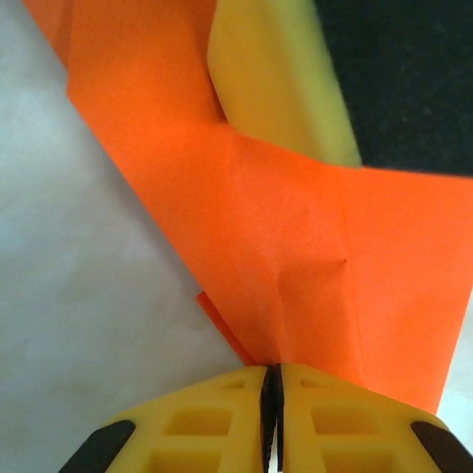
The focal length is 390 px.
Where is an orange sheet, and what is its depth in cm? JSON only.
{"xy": [338, 270], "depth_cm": 9.2}
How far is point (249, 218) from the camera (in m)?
0.086
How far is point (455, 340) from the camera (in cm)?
10.7
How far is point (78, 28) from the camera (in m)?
0.072
